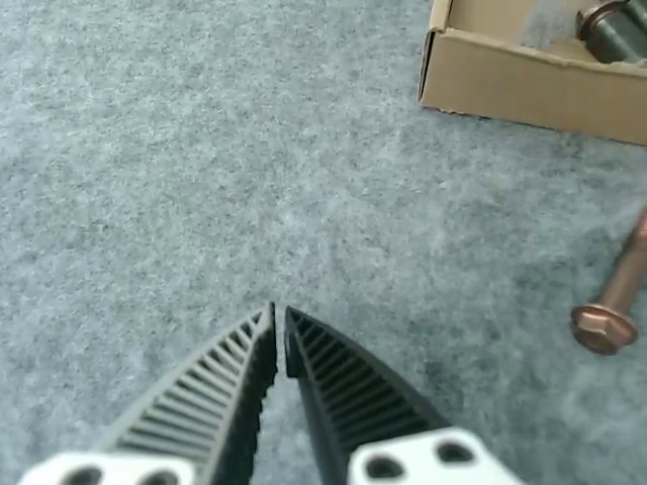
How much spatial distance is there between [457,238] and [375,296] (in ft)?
0.14

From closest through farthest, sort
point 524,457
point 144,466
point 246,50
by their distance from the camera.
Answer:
point 144,466 < point 524,457 < point 246,50

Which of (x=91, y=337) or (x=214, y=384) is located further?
(x=91, y=337)

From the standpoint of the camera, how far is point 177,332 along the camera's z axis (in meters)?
0.18

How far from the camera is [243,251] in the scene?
0.627 ft

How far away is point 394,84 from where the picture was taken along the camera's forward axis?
8.70 inches

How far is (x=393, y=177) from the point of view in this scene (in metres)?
0.20

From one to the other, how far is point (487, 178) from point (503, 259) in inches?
1.48

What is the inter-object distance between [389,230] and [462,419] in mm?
76

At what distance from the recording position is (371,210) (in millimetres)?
194

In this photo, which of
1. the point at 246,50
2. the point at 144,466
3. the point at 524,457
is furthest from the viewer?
the point at 246,50

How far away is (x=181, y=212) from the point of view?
7.94 inches

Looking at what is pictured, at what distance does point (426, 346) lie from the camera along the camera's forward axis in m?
0.17

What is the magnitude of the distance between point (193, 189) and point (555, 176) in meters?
0.16

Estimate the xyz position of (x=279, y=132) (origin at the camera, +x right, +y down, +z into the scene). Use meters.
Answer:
(-0.020, -0.054, 0.214)

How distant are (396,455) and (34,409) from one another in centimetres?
16.3

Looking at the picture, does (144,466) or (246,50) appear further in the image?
(246,50)

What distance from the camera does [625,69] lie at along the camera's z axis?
17.0 cm

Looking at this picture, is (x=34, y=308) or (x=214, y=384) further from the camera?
(x=34, y=308)

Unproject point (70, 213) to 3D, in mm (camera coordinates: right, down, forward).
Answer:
(-114, -15, 207)

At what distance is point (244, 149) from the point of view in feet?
0.69

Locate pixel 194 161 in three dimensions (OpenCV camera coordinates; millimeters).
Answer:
(-60, -40, 212)

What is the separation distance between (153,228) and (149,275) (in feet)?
0.07
